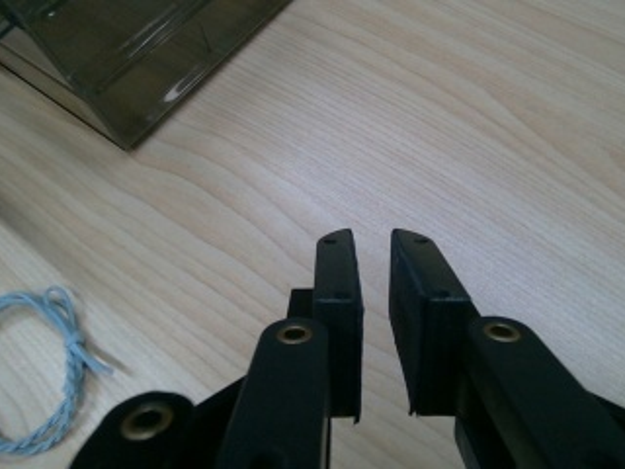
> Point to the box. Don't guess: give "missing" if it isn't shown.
column 131, row 49
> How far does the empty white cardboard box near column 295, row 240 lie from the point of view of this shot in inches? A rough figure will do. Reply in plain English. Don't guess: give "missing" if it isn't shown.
missing
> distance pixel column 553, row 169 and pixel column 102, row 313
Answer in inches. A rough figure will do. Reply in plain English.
That's roughly 8 inches.
